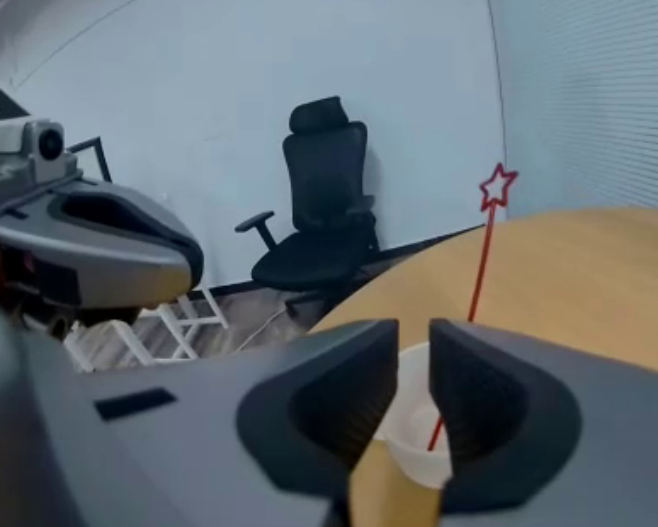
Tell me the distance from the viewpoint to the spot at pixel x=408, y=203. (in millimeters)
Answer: 1562
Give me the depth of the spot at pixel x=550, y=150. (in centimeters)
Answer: 78.0
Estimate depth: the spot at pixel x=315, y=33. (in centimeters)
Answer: 109.8
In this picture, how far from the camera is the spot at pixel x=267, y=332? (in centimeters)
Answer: 160.9
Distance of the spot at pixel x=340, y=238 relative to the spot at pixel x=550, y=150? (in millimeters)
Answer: 1109
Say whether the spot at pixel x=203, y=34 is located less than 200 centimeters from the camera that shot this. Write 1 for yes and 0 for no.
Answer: 1
